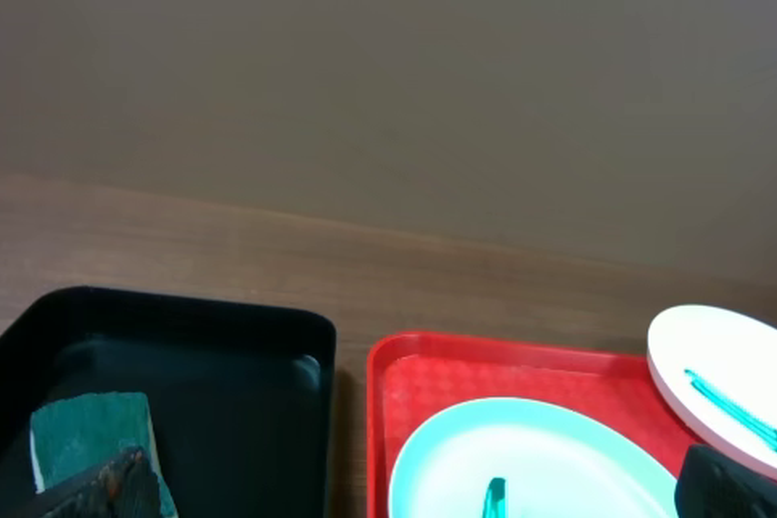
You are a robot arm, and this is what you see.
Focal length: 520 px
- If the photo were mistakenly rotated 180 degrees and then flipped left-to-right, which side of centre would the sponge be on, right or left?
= left
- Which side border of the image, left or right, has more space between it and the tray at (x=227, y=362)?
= right
